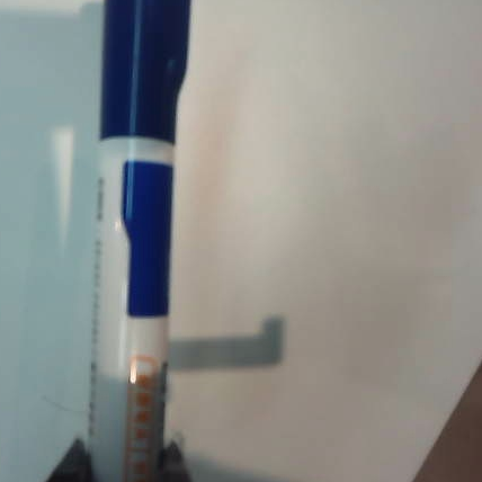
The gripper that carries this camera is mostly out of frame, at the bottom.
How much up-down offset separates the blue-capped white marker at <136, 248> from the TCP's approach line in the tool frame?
up by 4.1 centimetres
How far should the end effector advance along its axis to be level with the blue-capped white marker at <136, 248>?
0.7 centimetres
